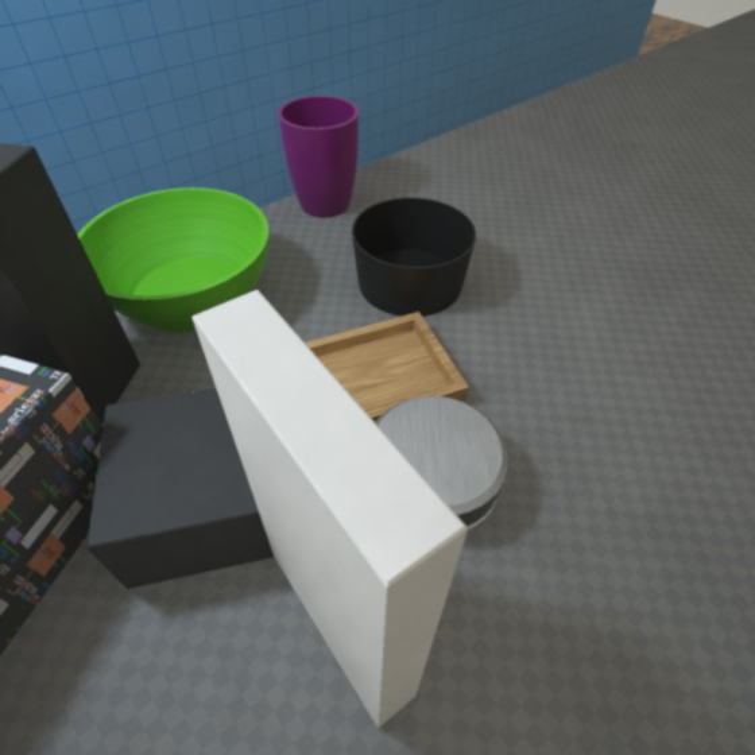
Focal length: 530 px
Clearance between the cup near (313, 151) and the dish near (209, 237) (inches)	2.8 inches
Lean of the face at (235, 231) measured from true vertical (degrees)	26°
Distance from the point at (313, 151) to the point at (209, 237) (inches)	4.8 inches
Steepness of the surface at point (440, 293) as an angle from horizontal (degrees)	85°
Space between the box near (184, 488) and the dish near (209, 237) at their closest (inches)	3.4 inches
